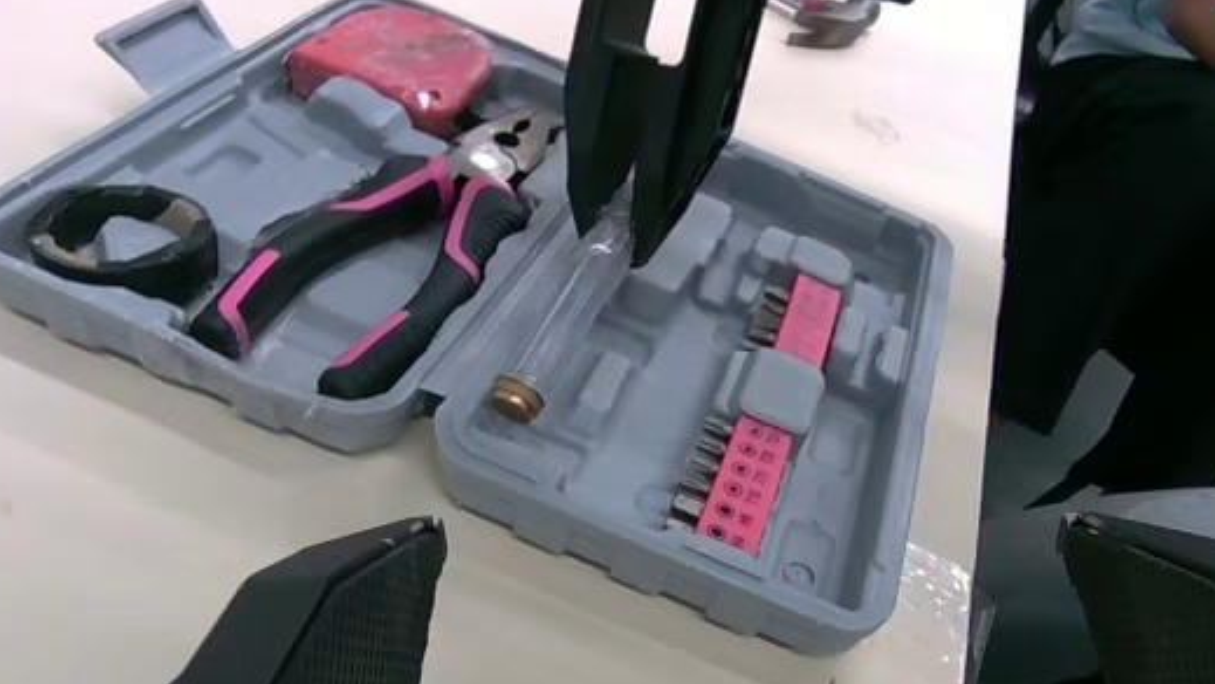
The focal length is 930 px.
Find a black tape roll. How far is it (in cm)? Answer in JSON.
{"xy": [167, 275], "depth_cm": 23.9}
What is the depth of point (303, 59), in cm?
31.8
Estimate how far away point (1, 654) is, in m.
0.186
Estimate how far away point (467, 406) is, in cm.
23.1
